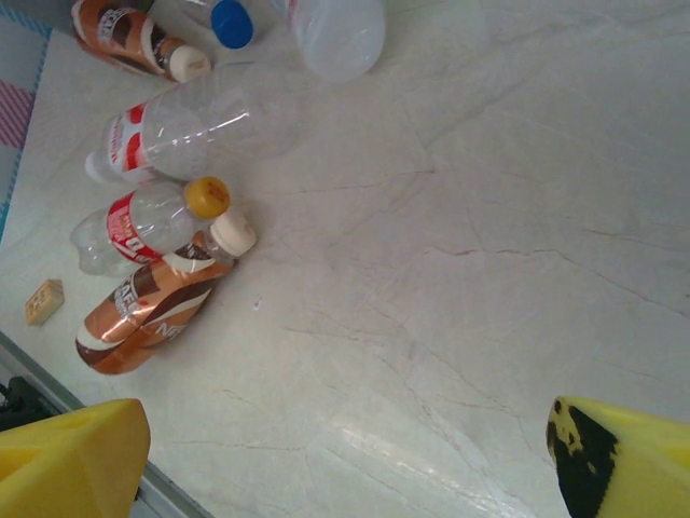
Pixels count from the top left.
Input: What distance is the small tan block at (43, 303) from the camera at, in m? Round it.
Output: Depth: 0.48 m.
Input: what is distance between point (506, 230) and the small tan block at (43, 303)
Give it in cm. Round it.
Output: approx 50 cm
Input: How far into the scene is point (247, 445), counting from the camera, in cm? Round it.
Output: I'd estimate 31 cm.
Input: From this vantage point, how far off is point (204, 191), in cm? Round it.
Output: Around 31 cm.
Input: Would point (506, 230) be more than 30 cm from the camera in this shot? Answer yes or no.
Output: No.
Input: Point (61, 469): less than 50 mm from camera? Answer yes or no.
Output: No.
